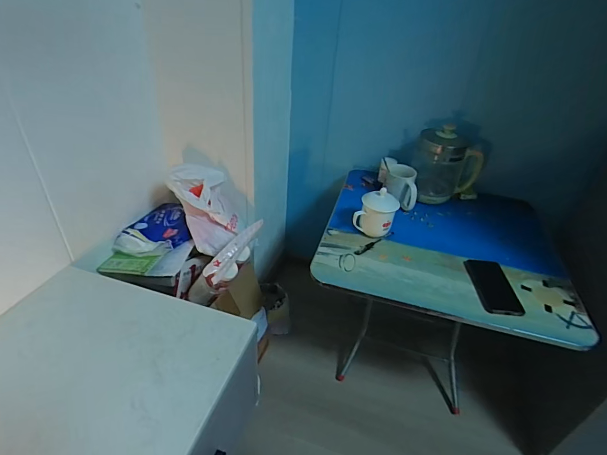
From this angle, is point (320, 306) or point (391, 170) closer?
point (391, 170)

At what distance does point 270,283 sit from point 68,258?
2.382 ft

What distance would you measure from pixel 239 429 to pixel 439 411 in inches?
27.55

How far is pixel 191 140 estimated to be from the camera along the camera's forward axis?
3.664ft

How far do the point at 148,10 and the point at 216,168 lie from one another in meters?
0.432

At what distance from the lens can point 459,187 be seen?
118.6 cm

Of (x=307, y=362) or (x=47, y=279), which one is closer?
(x=47, y=279)

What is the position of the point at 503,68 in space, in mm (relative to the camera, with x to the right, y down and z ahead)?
(550, -438, 985)

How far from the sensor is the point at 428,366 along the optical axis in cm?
130.3

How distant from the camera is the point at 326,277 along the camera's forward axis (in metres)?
0.836

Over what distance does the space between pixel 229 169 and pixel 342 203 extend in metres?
0.372

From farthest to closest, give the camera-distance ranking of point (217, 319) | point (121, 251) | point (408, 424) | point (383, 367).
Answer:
point (383, 367), point (408, 424), point (121, 251), point (217, 319)

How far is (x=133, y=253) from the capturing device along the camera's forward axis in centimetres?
102.7

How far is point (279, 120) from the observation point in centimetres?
129.6

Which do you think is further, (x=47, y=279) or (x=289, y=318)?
(x=289, y=318)

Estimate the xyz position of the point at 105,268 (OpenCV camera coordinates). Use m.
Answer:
(-0.544, 0.114, 0.987)

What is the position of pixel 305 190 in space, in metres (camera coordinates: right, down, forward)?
(0.009, -0.152, 1.489)

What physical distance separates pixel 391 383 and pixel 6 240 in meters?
1.159

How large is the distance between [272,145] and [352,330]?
2.412ft

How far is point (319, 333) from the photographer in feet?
4.369

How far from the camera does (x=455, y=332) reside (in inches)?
49.34

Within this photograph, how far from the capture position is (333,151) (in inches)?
53.34

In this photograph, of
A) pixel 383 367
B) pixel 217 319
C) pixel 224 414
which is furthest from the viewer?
pixel 383 367
